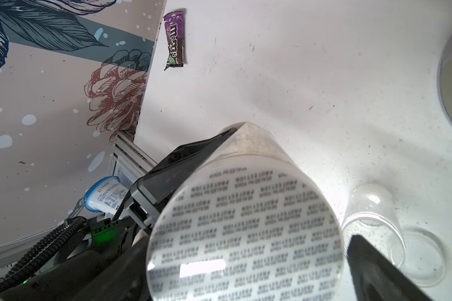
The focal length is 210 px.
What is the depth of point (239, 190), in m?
0.08
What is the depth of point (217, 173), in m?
0.08
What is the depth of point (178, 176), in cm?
16.3
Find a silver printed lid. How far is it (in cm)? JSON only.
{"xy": [245, 252], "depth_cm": 8.7}
